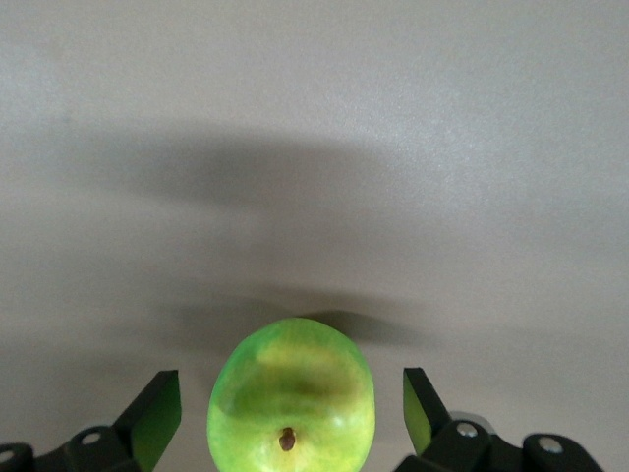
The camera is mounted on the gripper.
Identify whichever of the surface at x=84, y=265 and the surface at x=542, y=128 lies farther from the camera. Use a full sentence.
Of the surface at x=84, y=265 and the surface at x=542, y=128, the one farther from the camera is the surface at x=84, y=265.
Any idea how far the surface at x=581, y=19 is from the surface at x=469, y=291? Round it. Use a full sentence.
The distance from the surface at x=581, y=19 to the surface at x=469, y=291 is 0.14 m.
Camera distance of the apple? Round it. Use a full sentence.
The range from the camera to the apple is 0.16 m.
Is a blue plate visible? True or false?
False.
